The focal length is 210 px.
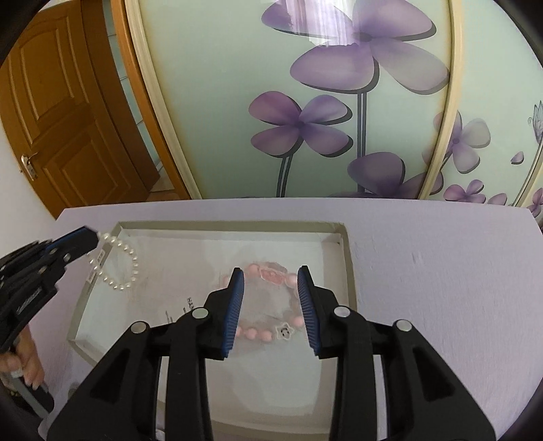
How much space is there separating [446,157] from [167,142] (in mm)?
925

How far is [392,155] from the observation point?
1.717 ft

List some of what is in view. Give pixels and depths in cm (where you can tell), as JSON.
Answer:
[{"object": "panelled wooden door", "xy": [58, 112]}, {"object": "lilac-covered table", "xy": [424, 258], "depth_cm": 18.0}]

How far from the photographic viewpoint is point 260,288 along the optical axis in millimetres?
186

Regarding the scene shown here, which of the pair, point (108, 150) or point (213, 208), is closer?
point (213, 208)

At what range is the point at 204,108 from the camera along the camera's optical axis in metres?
0.494

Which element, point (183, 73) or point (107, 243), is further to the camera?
point (183, 73)

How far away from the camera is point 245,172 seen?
652 millimetres

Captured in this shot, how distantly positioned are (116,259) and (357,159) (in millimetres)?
617

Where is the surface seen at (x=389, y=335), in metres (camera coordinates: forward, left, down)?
(0.066, -0.048, 0.047)

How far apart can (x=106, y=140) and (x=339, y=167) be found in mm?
1555

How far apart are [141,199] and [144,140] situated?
0.574m

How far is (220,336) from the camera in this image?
0.226 ft

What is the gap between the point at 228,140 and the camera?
56.9 cm

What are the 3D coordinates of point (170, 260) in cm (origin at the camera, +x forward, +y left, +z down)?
(21.8, 11.5, 4.5)

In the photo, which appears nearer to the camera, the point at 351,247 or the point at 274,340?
the point at 274,340

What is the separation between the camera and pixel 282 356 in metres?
0.142

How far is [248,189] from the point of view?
0.703 metres
